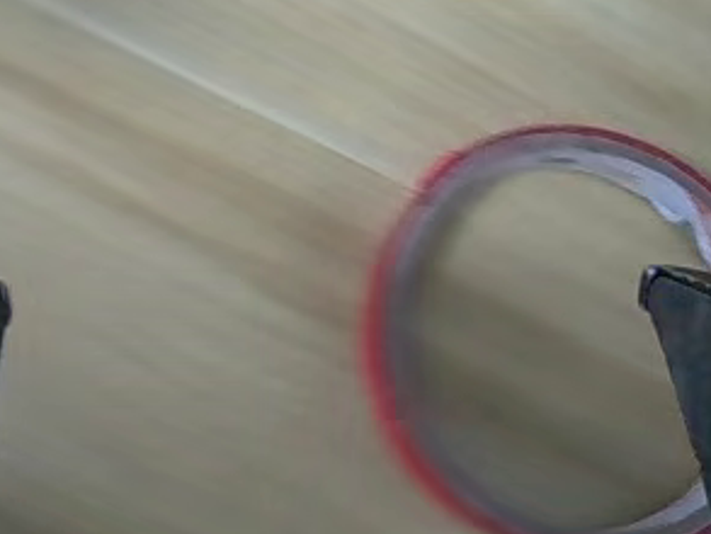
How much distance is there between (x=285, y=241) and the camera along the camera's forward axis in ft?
0.631

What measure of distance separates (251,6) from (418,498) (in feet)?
0.351

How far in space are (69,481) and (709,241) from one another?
14.2cm

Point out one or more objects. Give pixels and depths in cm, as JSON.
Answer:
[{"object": "tape", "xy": [391, 372], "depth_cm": 19.0}]

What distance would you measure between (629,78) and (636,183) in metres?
0.026

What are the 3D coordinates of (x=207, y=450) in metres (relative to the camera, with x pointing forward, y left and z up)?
(0.177, 0.028, -0.034)

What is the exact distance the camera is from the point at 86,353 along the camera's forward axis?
176mm

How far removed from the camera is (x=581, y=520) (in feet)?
0.626

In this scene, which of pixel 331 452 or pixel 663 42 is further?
pixel 663 42

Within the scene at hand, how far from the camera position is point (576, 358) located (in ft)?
0.661

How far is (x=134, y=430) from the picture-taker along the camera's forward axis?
0.572ft

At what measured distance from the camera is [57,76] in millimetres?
189

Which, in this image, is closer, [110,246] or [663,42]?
[110,246]

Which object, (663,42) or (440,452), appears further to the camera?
(663,42)

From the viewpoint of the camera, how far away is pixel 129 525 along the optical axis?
17.0cm

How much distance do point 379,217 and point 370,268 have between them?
0.037ft

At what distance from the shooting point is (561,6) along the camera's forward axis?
0.735 ft

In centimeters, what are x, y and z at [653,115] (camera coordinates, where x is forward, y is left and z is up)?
(22.2, -6.6, 3.4)
